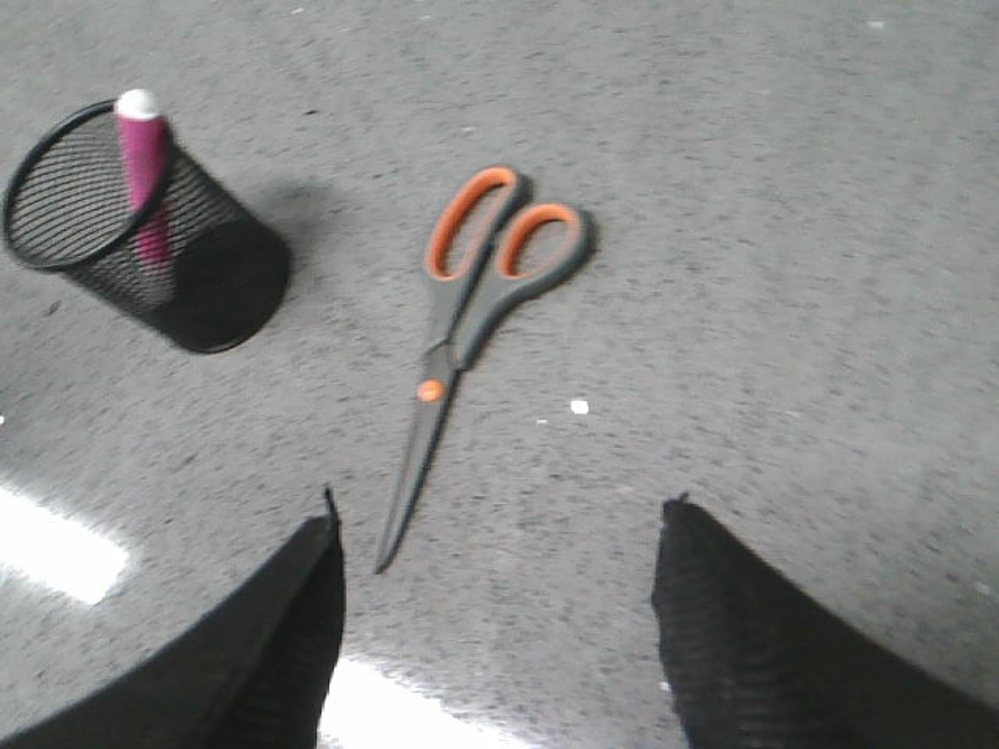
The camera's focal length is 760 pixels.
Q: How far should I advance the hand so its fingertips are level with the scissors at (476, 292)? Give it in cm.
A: 24.1cm
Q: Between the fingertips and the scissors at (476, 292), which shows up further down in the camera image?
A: the fingertips
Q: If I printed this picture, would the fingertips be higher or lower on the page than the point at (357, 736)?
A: higher
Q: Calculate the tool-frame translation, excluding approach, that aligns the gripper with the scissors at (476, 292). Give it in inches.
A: left by 0.4in / down by 1.0in
